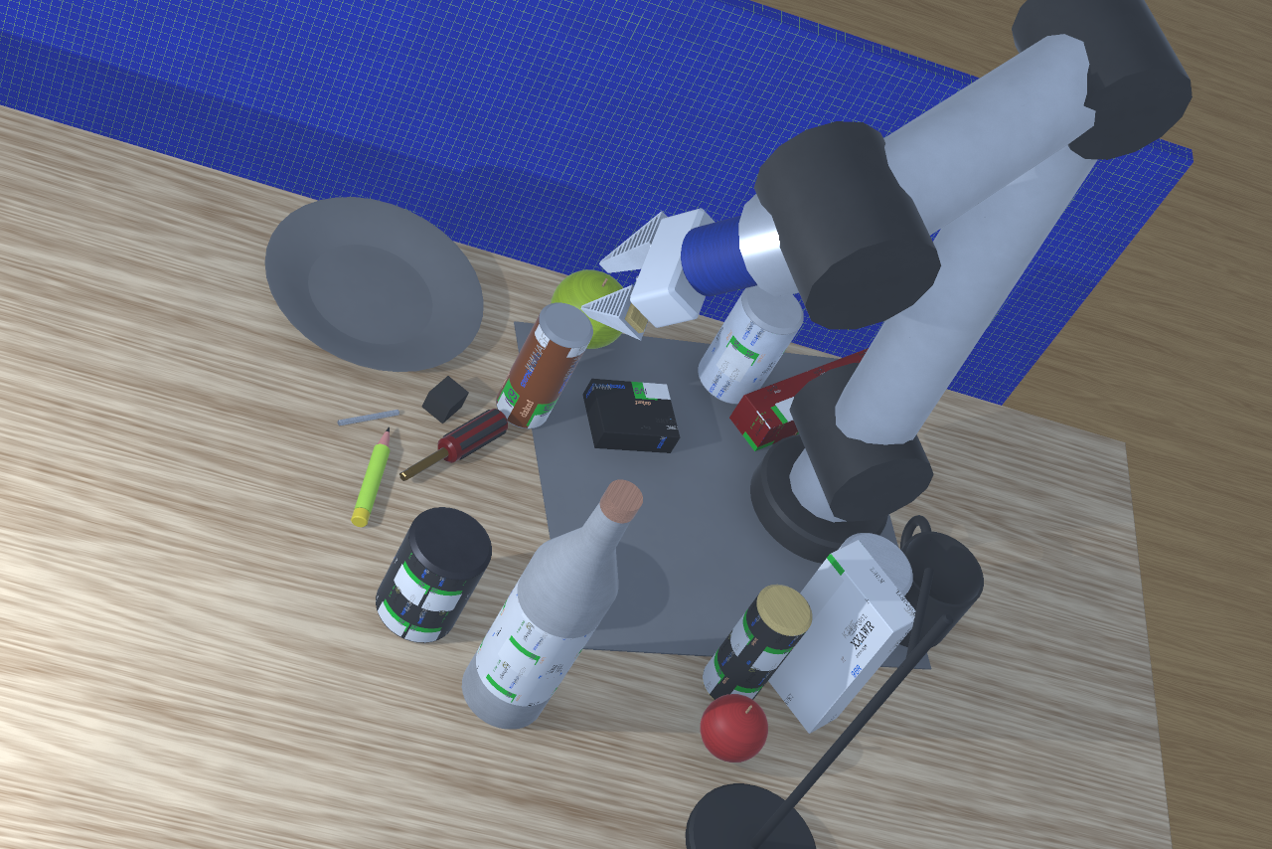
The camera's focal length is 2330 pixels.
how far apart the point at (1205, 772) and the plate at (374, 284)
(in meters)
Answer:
Around 1.56 m.
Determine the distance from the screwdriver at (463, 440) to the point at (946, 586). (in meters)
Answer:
About 0.50 m apart.
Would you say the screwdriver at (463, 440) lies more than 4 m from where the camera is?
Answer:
no
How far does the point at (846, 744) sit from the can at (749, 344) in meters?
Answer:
About 0.52 m apart.
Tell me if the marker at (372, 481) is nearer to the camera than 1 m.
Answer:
no
